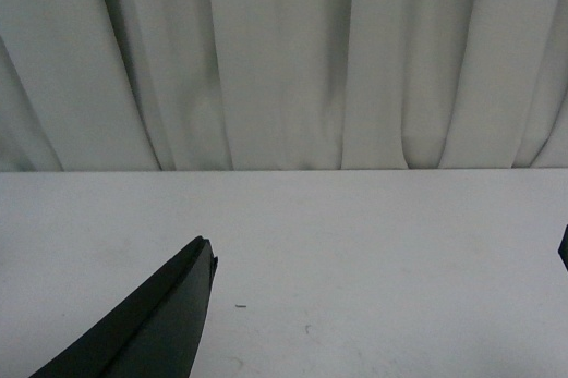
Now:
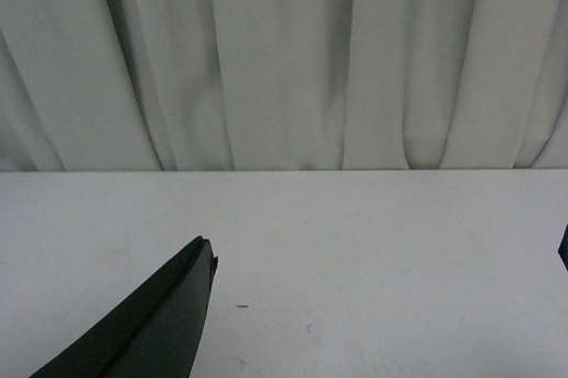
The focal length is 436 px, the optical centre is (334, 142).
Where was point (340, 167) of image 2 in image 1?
[339, 166]
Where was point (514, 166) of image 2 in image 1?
[513, 165]
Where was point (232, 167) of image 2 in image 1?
[231, 166]
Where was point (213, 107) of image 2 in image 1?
[211, 106]
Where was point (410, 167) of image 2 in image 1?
[409, 166]
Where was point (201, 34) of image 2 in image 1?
[199, 33]
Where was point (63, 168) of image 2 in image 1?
[61, 168]
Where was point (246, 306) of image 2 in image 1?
[245, 306]
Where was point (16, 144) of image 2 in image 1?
[14, 144]
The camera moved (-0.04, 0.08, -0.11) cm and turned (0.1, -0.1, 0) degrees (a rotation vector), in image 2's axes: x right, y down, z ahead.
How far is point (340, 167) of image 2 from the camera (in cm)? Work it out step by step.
Match in image 1: (339, 166)
Lens distortion: small
With the camera's turn undone = (339, 166) rotated by (-0.1, 0.1, 0) degrees = (340, 167)
Disparity in x = 340 − 340 = 0 px, too small to triangulate
Depth ≈ 57.2 cm
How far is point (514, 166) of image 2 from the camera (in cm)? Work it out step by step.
Match in image 1: (513, 165)
Lens distortion: small
With the camera's turn undone = (513, 165) rotated by (-0.1, 0.1, 0) degrees = (514, 166)
Disparity in x = 514 − 514 = 0 px, too small to triangulate
Depth ≈ 57.3 cm
